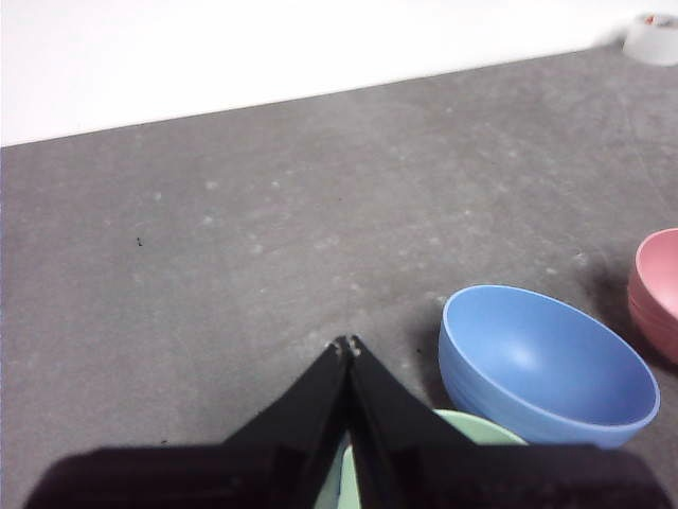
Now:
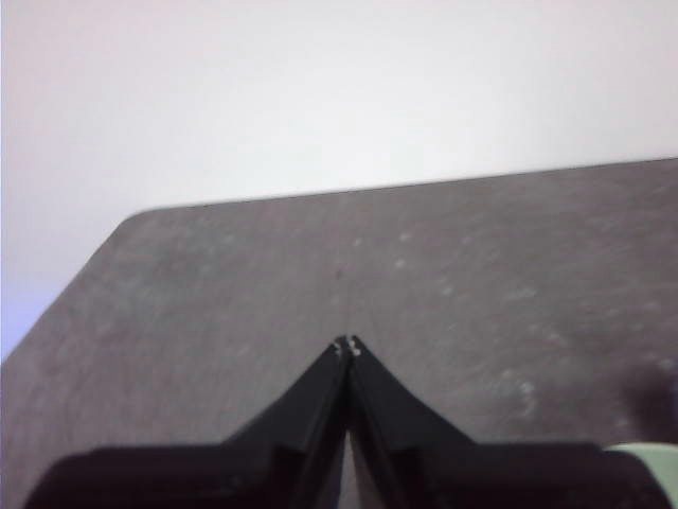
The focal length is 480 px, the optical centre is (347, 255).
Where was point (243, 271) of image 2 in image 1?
[21, 251]
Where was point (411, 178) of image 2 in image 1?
[214, 105]
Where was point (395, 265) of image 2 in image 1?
[202, 223]
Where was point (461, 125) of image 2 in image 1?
[260, 44]
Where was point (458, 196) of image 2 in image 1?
[265, 127]
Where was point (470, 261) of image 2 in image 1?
[279, 210]
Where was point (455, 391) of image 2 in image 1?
[265, 364]
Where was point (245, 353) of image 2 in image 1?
[37, 361]
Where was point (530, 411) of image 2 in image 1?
hidden
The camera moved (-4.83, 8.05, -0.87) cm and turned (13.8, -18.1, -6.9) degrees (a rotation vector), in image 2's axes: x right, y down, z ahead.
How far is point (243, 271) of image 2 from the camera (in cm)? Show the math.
In image 1: (21, 251)
Lens distortion: small
Corrected for the turn = (21, 251) rotated by (-13.8, 18.1, 6.9) degrees = (201, 335)
Shift in y = 335 - 271 = 64 px
Pixels from centre = 335 - 255 = 80 px
Depth = (focal length · move down - pixels from centre · move ahead) / shift = (480 · 8.05 - 80 · (-0.87)) / 64 = (3864 - (-69.6)) / 64 = 3933.6 / 64 = 61.5 cm
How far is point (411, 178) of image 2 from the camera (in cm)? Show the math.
In image 1: (214, 105)
Lens distortion: small
Corrected for the turn = (214, 105) rotated by (-13.8, 18.1, 6.9) degrees = (382, 224)
Shift in y = 224 - 178 = 46 px
Pixels from centre = 224 - 255 = -31 px
Depth = (focal length · move down - pixels from centre · move ahead) / shift = (480 · 8.05 - (-31) · (-0.87)) / 46 = (3864 - 26.97) / 46 = 3837.03 / 46 = 83.4 cm
